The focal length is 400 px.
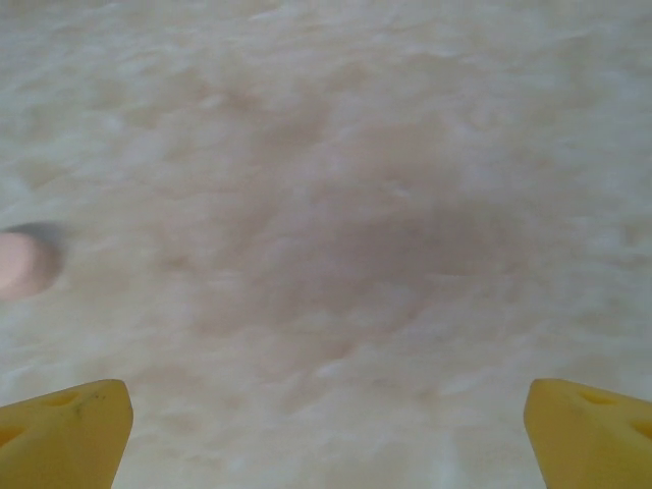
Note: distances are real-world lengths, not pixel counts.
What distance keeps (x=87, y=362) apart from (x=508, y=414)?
0.240 meters

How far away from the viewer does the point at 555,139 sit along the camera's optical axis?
25.6 cm

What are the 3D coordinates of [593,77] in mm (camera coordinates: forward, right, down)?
(270, 182, -116)

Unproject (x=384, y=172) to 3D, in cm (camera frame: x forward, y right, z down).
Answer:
(26.3, 3.8, -5.0)

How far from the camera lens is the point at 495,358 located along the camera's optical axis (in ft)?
0.692

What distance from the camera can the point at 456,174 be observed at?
0.838ft

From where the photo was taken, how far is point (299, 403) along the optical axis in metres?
0.215

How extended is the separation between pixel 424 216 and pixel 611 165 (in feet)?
0.391

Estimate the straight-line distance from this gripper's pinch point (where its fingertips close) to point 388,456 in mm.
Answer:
131

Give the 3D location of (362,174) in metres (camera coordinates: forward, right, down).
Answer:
(0.264, 0.024, -0.049)

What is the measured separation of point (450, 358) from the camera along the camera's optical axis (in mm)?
214

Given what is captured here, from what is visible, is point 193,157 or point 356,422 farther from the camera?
point 193,157

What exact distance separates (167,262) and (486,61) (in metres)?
0.263

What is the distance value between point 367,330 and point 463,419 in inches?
2.59

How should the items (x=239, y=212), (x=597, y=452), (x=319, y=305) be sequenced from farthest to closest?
(x=239, y=212)
(x=319, y=305)
(x=597, y=452)

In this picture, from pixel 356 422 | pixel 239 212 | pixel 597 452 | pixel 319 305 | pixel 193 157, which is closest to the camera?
pixel 597 452

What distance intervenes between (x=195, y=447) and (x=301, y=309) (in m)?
0.093

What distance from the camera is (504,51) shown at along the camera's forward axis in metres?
0.288

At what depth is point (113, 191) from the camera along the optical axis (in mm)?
287

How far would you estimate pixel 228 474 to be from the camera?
20.6cm

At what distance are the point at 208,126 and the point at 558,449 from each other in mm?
288

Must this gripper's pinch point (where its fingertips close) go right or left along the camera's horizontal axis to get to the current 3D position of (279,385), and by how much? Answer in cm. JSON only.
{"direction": "left", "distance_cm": 2.6}

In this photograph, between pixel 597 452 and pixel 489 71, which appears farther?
pixel 489 71

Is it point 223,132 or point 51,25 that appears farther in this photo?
point 51,25

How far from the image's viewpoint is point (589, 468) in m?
0.073

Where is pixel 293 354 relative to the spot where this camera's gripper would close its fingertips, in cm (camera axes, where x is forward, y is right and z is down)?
(13.2, -1.9, 2.4)

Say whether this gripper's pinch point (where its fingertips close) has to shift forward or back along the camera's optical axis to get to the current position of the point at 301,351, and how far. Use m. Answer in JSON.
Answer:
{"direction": "forward", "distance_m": 0.132}
